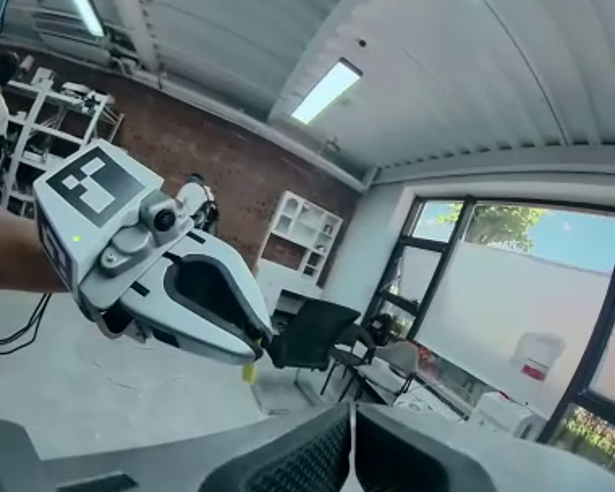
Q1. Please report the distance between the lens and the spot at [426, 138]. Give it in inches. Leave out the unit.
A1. 94.2

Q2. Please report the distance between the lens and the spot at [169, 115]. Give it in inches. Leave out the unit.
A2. 123.8

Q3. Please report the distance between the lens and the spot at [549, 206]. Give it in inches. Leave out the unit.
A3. 62.3

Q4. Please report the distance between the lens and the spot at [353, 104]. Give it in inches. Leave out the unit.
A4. 96.6

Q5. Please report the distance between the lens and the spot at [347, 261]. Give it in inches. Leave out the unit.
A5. 148.8

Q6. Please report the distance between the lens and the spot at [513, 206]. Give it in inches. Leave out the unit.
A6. 76.9

